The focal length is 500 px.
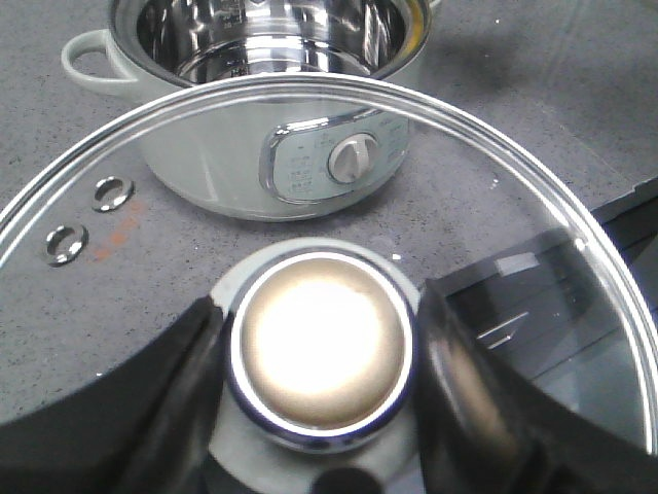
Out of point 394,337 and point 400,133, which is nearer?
point 394,337

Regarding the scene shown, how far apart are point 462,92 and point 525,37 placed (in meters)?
0.152

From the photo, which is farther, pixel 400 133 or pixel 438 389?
pixel 400 133

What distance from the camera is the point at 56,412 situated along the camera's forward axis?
7.1cm

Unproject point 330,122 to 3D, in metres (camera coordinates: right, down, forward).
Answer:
(0.000, -0.065, 0.325)

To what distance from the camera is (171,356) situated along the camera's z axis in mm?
89

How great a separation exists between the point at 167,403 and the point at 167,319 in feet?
0.964

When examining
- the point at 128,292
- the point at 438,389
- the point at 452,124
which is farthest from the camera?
the point at 128,292

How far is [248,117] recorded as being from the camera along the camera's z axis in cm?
32.0

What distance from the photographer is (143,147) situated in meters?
0.398

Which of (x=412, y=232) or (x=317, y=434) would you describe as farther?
(x=412, y=232)

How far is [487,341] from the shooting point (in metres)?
0.361

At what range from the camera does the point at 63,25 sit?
604 mm

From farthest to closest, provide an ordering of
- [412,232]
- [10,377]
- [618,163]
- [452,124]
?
[618,163] → [412,232] → [10,377] → [452,124]

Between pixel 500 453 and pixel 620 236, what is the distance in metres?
0.415

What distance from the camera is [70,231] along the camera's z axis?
15.99 inches

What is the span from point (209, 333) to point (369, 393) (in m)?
0.035

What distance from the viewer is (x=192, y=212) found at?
1.390ft

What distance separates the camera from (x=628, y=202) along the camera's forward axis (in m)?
0.452

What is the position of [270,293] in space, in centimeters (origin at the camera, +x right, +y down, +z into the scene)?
(-1.3, 1.6, 11.4)

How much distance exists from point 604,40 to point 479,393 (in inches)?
26.51

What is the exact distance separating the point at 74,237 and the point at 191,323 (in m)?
0.347

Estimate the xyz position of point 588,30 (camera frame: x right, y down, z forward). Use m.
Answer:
(0.326, -0.244, 0.641)
